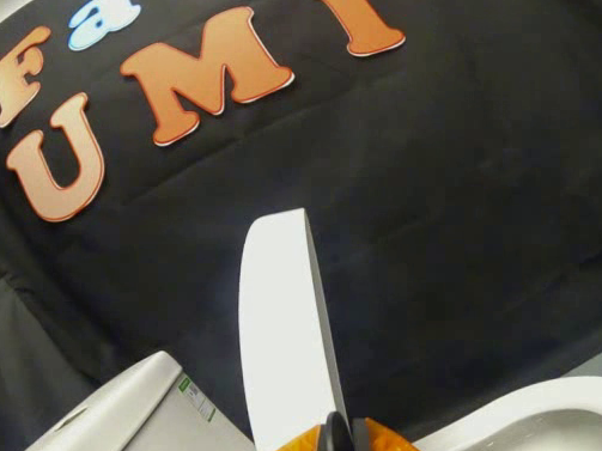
**Question:** dist the surface at (564,310) to the surface at (141,30), in cm? Format: JSON
**Answer:** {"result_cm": 153.6}

**Question:** How far is the surface at (20,328) to the surface at (432,232), in cm? Format: JSON
**Answer:** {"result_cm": 114.5}

**Question:** Looking at this photo, what's the depth of the surface at (432,232), in cm? Format: JSON
**Answer:** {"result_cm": 95.1}

**Question:** Tell me if the surface at (564,310) is nearer to the camera than 50 centimeters. Format: JSON
**Answer:** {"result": false}

**Question:** Depth estimate for the surface at (20,328), please. (Unit: cm) Format: JSON
**Answer:** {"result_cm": 83.3}

